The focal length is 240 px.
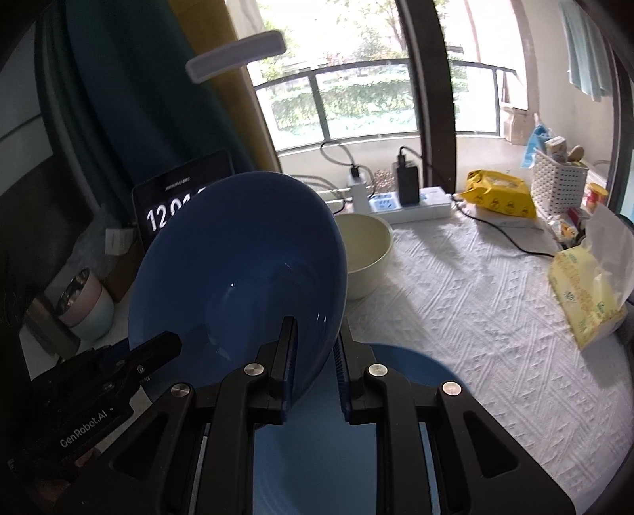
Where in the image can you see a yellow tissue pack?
[586,289]

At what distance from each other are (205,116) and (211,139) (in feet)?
0.17

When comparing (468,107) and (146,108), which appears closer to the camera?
(146,108)

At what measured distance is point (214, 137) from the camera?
1.304 feet

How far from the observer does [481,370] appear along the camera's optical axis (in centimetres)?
17.7

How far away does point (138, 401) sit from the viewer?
218 millimetres

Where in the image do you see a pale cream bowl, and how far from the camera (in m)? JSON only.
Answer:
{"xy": [365, 253], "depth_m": 0.324}

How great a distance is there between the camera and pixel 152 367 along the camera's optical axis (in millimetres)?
119

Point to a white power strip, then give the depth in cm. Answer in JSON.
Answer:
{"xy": [430, 212], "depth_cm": 36.9}

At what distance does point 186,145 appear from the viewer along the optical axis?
429mm

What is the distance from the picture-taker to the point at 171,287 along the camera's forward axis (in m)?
0.17

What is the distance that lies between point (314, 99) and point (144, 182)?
163.4cm

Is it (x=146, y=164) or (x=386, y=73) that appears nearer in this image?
(x=146, y=164)

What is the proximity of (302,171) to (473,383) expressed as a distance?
1925 millimetres

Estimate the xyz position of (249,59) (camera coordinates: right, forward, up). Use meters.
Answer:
(-0.094, 0.257, 0.291)

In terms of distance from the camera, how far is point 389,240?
26.7 cm

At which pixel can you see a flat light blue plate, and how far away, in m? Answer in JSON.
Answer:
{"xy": [408, 364], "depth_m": 0.182}

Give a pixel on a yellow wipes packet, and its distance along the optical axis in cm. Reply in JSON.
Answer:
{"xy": [499, 189], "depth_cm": 29.1}

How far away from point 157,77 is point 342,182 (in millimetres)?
1703

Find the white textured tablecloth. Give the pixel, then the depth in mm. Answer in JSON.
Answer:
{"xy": [476, 301], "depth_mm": 238}

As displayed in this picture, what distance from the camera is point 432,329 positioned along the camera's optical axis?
0.23m

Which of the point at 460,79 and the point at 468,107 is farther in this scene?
the point at 468,107

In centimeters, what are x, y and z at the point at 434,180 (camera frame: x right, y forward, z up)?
(27.3, 48.5, 17.9)
